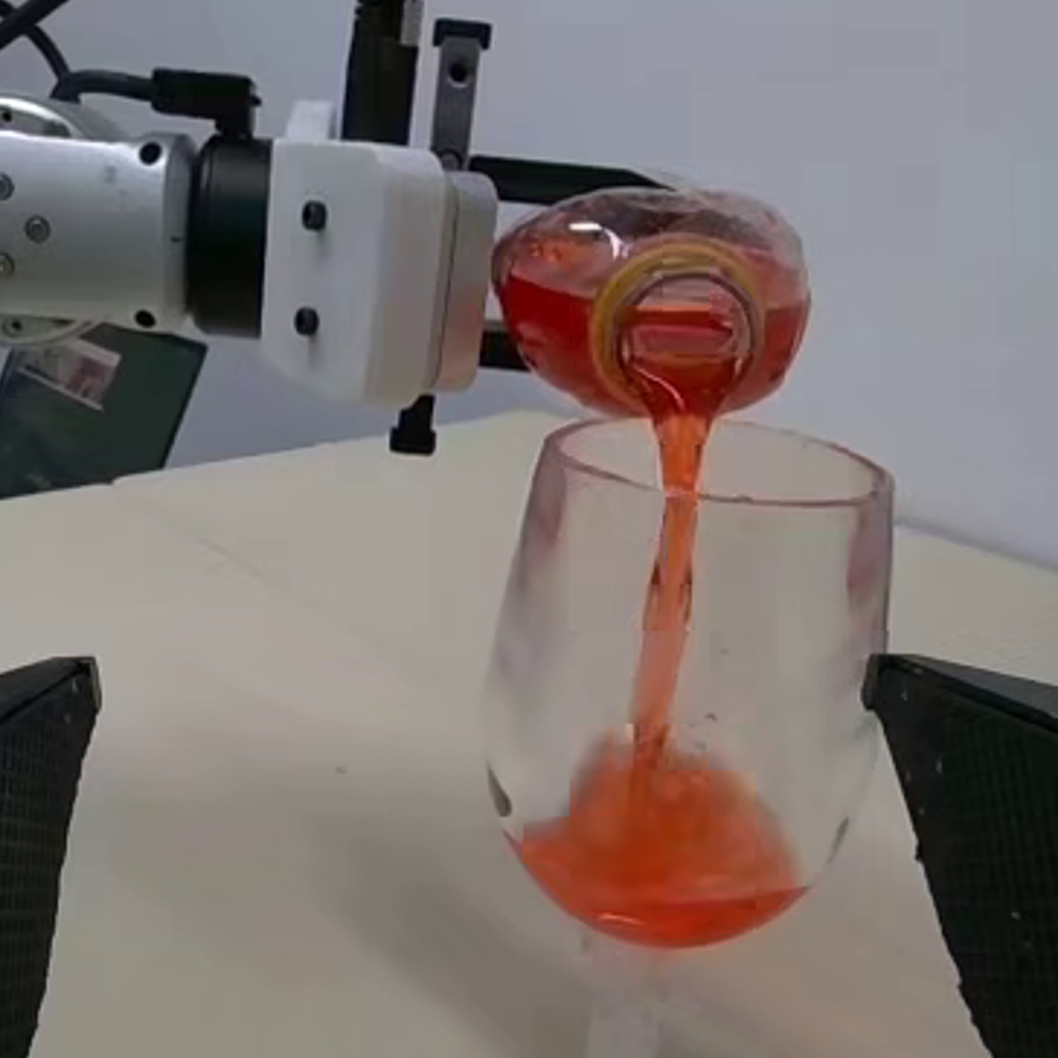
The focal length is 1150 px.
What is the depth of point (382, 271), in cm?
23.1
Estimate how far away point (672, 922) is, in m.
0.197
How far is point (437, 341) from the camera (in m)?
0.243
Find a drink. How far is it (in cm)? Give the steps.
Position in the image: (669, 324)
Endpoints: (652, 196), (652, 946)
Size in the image = 946 - 196 = 750 px
Actual size ~ 13.5 cm
Depth = focal length * actual size / size in the image = 1150 * 13.5 / 750 = 20.7 cm
